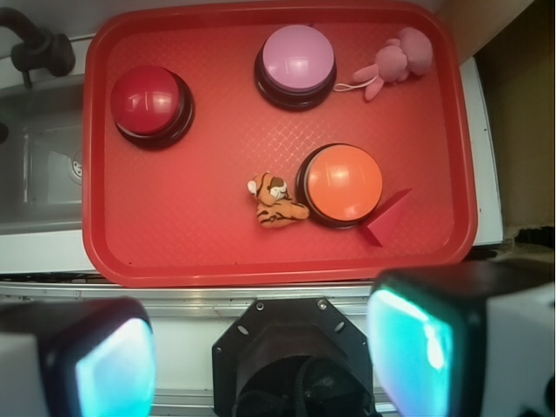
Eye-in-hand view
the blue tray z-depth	Not found
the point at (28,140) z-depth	30.7 cm
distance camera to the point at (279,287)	28.5 cm
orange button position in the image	(343,183)
